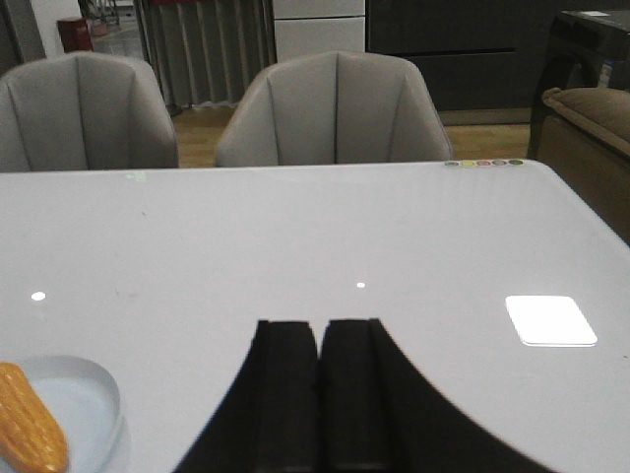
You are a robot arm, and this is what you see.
At what distance from the camera does the spot at pixel column 157, row 269 appear? Roughly is fine. 62 cm
At what distance from the camera does the spot at pixel column 502, row 410 appear? Roughly is fine. 41 cm
At what distance from the camera does the spot at pixel column 248, row 128 appear? Roughly is fine. 101 cm
